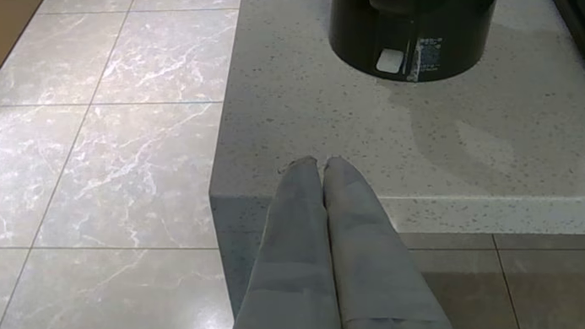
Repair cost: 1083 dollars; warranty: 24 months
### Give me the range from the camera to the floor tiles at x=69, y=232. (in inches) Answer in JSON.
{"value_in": 57.6}

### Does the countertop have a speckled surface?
Yes, the countertop is covered in small speckles.

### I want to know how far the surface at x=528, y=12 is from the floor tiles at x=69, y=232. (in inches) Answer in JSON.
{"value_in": 50.6}

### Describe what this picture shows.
A gripper's grey fingers point over the edge of a pale speckled counter with a dark, rounded appliance on it, and there is a tiled floor below.

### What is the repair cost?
1083 dollars

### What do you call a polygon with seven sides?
A heptagon

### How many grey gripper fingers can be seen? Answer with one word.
Two

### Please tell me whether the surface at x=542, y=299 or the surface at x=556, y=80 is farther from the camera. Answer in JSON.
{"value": "surface at x=542, y=299"}

